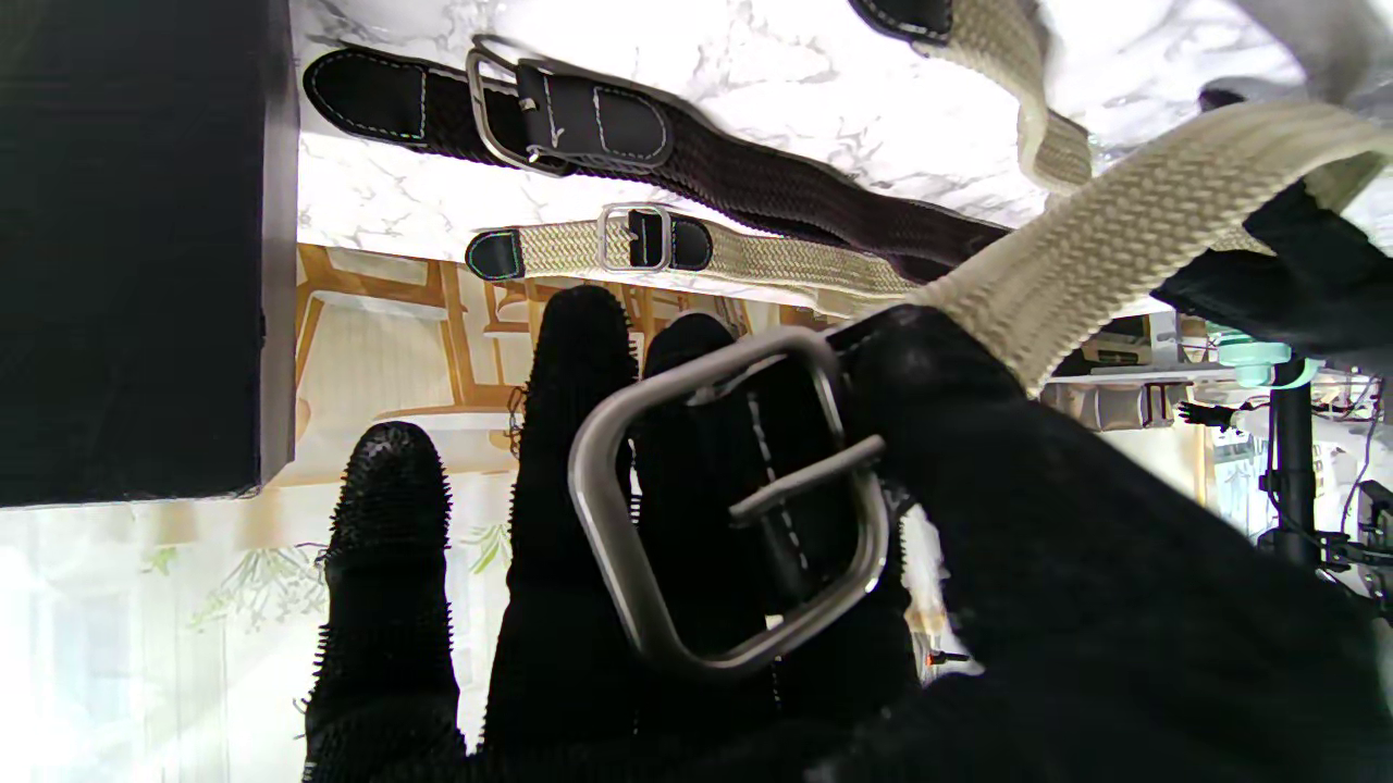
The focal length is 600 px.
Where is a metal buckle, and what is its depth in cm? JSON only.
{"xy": [660, 210], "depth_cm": 35.5}
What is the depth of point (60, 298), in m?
0.107
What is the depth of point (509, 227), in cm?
39.1
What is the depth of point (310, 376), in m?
0.542
